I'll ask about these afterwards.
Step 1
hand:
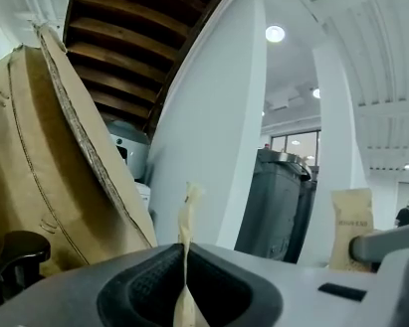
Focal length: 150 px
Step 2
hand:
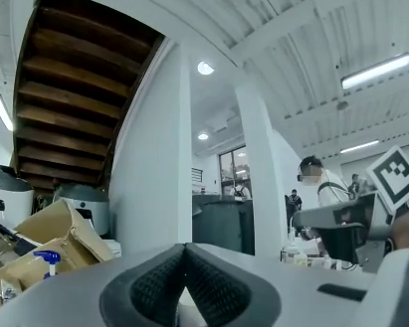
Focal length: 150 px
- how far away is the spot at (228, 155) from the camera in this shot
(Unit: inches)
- 274.4 inches
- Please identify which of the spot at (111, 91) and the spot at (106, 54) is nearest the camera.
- the spot at (106, 54)
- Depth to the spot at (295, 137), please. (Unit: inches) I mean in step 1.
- 221.3 inches
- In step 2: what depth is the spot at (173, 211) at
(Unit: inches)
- 29.5 inches
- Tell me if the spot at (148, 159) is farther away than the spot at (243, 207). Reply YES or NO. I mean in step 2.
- NO
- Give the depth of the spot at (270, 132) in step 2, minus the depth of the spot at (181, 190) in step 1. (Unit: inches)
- 25.4 inches
